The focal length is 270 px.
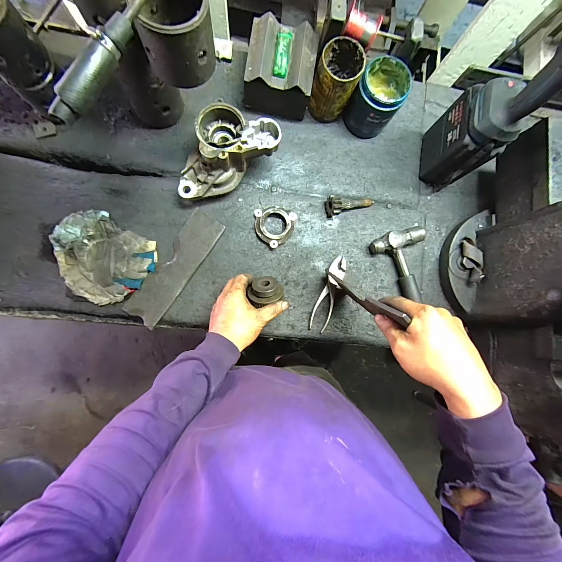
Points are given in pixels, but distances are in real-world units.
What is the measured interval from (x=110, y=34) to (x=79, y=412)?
4.580ft

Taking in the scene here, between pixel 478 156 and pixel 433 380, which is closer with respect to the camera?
pixel 433 380

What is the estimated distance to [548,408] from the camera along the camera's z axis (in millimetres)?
390

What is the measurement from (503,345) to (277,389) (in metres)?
0.427

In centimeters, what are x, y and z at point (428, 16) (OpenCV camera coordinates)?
(43.6, -78.1, 78.4)

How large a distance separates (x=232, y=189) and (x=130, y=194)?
0.195 metres

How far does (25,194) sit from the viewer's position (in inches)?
18.83

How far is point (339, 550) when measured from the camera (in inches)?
6.86

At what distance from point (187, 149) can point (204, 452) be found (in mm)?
513

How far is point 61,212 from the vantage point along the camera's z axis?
490mm

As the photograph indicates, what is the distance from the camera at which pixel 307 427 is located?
10.04 inches

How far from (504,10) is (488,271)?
1.758ft

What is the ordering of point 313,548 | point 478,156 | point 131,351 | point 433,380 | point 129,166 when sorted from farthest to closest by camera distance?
point 131,351 > point 129,166 > point 478,156 > point 433,380 > point 313,548

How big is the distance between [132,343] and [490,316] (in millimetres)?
1337

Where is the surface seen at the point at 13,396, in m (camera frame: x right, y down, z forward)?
(-1.176, 0.510, 1.170)

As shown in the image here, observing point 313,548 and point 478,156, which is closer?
point 313,548

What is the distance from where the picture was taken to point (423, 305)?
12.55 inches

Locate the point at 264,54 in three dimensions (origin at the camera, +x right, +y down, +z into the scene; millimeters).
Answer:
(-28, -385, 452)

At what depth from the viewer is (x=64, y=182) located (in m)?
0.492

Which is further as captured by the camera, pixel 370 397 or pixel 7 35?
pixel 370 397

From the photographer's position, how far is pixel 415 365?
11.87 inches

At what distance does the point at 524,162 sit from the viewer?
0.469m

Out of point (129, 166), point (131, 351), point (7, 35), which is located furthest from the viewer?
point (131, 351)
